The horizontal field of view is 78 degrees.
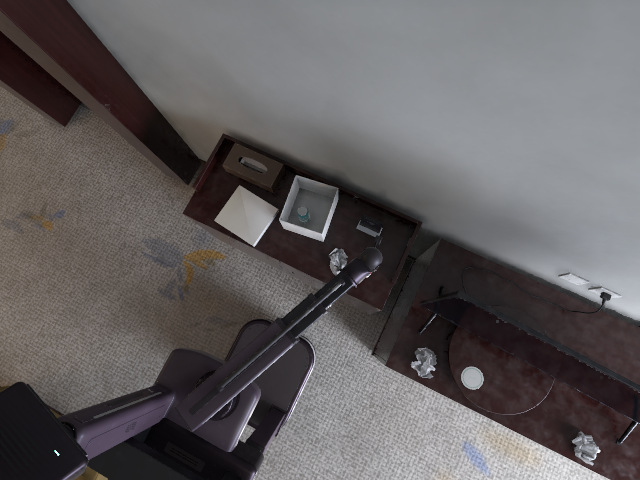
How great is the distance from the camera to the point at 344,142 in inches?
57.35

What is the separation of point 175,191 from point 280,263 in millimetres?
1288

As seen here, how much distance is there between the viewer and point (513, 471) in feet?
7.65

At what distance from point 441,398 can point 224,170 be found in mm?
1875

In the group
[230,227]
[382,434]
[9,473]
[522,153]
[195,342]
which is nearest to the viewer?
[9,473]

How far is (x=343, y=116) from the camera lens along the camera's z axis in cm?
128.1

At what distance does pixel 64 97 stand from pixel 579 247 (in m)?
3.30

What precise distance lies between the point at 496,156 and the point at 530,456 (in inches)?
83.38

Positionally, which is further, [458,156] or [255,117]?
[255,117]

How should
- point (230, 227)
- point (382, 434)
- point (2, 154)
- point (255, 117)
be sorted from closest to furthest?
1. point (255, 117)
2. point (230, 227)
3. point (382, 434)
4. point (2, 154)

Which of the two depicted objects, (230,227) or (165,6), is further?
(230,227)

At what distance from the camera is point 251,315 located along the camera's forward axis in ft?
8.52

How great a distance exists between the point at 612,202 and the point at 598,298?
0.89 meters

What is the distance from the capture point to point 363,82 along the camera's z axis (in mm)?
1060

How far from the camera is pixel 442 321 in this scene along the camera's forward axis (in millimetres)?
1776

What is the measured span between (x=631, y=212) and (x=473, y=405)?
103.7 centimetres

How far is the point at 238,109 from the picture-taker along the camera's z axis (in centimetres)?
163.2

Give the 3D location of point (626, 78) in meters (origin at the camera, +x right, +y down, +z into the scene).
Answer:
(0.542, -0.286, 0.693)

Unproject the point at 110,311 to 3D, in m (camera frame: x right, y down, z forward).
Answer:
(-1.413, 0.482, 2.644)

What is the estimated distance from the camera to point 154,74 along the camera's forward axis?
67.10 inches

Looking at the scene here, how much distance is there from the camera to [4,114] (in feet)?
9.86

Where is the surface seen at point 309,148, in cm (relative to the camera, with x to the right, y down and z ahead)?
(-4.5, -38.9, 166.8)

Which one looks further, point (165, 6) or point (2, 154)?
point (2, 154)
